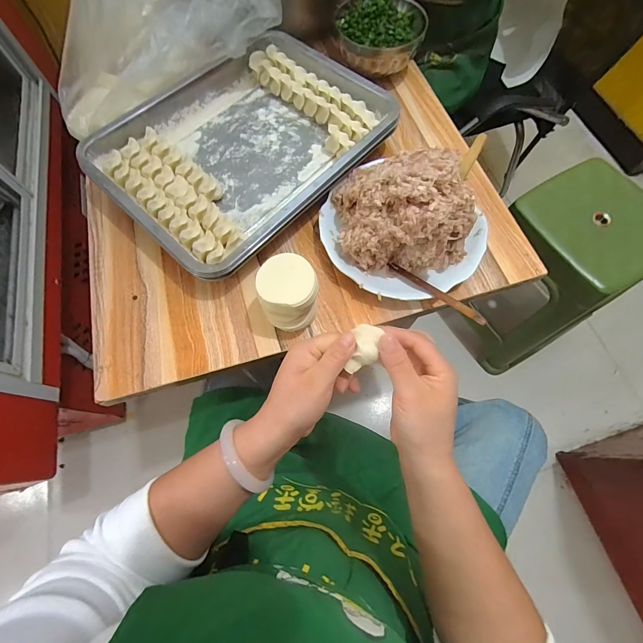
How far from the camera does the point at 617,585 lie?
844 millimetres

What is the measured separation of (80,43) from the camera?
460 mm

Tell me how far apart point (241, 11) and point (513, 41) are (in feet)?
3.009

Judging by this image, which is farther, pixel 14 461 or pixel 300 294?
pixel 14 461

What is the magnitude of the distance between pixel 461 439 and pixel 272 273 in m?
0.433

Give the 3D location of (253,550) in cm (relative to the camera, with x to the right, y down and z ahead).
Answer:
(-7.2, 24.5, 34.0)

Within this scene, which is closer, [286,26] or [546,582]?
[286,26]

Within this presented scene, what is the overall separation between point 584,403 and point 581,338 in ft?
0.658

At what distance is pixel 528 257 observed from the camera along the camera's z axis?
444 mm

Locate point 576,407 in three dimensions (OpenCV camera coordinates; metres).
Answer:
(0.788, 0.265, 0.981)

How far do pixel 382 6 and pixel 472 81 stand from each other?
40.4 centimetres

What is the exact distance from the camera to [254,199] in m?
0.454

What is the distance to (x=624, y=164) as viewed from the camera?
1.229m

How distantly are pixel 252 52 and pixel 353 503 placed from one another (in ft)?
2.301

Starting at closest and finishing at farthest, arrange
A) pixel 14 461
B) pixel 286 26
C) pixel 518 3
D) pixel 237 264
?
1. pixel 237 264
2. pixel 286 26
3. pixel 14 461
4. pixel 518 3

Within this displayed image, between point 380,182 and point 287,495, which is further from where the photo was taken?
point 287,495

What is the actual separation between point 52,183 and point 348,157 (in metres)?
0.905

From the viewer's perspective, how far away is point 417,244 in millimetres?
387

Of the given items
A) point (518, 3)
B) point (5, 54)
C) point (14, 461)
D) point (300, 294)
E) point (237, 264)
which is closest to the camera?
point (300, 294)

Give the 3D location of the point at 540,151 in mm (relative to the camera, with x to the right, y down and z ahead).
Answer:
(940, -729, 1366)

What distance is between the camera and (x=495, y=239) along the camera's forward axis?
459 millimetres

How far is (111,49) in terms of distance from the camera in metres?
0.491

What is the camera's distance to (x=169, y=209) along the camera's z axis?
16.40 inches
